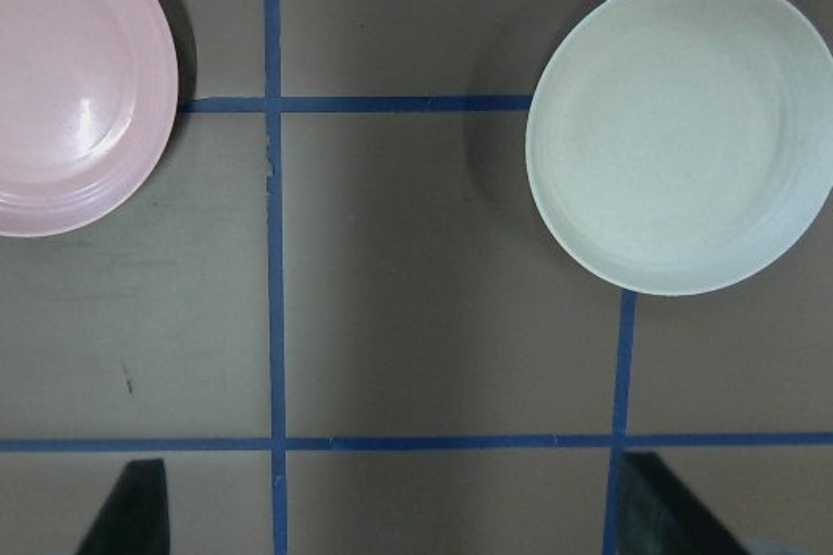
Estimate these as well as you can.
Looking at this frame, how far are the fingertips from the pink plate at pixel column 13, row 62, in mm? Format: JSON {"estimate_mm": 407}
